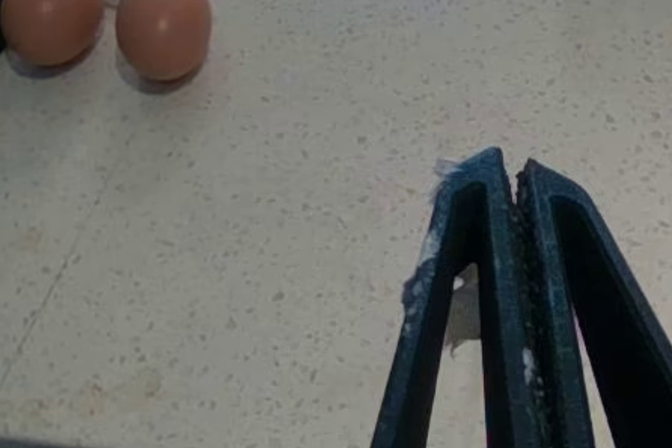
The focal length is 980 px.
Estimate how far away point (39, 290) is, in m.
0.408
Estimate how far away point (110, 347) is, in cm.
39.3
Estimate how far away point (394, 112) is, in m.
0.459
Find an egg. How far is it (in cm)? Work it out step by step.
Location: (161, 23)
Edge pixels: (115, 24), (210, 24)
Size in pixels = 210 - 115 = 95 px
Physical size ≈ 4.3 cm
Distance from the camera = focal length * physical size / size in pixels = 980 * 4.3 / 95 = 44.4 cm
